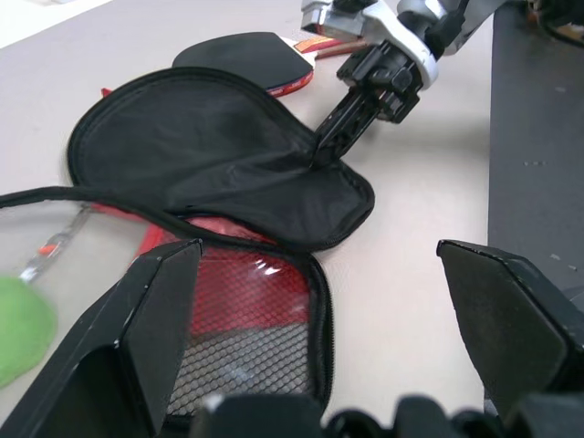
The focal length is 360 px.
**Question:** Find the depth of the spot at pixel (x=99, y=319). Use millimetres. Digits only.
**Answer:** 62

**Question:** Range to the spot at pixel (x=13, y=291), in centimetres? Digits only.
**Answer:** 20

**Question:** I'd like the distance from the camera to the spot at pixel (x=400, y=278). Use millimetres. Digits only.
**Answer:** 233

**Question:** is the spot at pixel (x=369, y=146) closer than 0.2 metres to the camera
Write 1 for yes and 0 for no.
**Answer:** 0

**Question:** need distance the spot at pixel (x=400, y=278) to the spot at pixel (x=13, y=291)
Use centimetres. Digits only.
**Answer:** 23

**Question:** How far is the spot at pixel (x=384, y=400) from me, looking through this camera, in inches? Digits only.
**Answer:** 7

